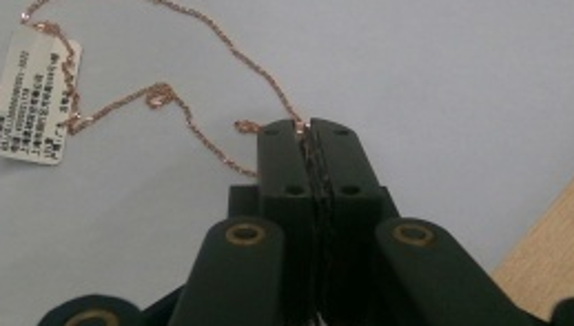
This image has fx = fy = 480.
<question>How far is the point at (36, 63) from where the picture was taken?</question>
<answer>10.7 cm</answer>
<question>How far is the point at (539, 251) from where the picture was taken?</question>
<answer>12.6 cm</answer>
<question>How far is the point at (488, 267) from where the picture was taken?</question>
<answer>11.3 cm</answer>
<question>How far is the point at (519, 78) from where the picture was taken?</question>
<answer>12.7 cm</answer>
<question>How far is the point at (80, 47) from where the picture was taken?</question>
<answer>11.2 cm</answer>
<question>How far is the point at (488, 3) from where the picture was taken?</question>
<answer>13.2 cm</answer>
